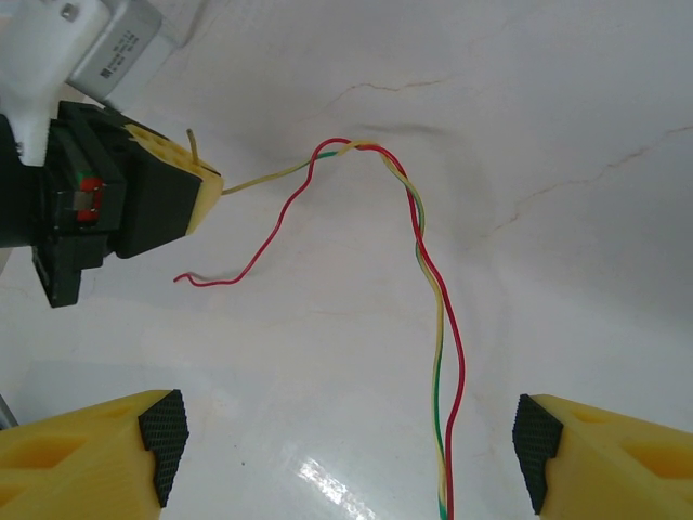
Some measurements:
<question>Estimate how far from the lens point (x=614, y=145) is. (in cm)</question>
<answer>Roughly 21.6 cm from the viewpoint.</answer>
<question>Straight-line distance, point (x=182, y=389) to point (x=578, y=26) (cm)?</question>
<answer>Close to 35.8 cm.</answer>
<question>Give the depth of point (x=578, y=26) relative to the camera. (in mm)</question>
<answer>It's about 240 mm away.</answer>
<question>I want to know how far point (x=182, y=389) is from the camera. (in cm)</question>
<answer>It's roughly 32.5 cm from the lens.</answer>
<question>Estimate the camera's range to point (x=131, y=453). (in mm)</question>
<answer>Point (x=131, y=453) sits about 73 mm away.</answer>
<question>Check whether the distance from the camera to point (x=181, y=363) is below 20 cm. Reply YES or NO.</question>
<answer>NO</answer>
